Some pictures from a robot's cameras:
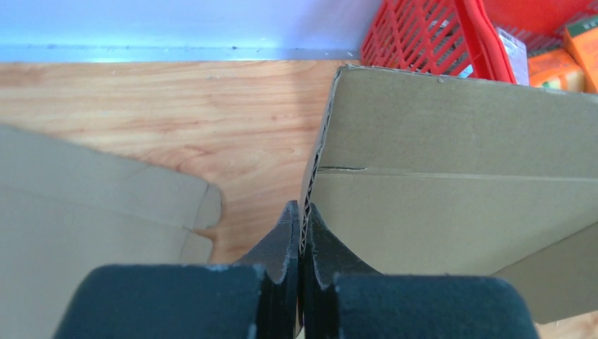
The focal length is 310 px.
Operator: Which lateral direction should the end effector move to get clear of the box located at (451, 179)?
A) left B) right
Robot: A)
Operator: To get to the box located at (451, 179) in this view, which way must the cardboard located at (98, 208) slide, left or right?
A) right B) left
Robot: A)
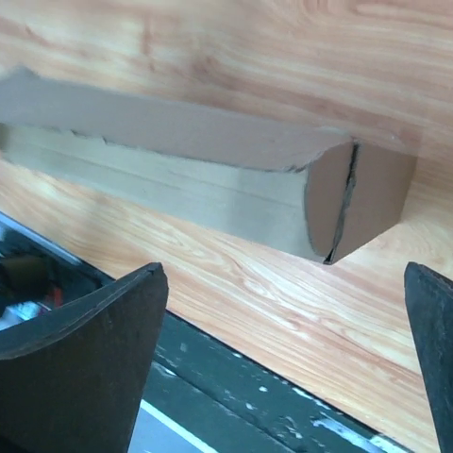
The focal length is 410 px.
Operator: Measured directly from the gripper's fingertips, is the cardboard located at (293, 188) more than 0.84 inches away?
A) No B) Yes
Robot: B)
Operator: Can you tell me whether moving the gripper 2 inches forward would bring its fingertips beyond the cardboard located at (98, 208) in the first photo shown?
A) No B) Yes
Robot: A)
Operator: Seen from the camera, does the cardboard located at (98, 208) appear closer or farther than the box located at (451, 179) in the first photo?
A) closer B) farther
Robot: B)
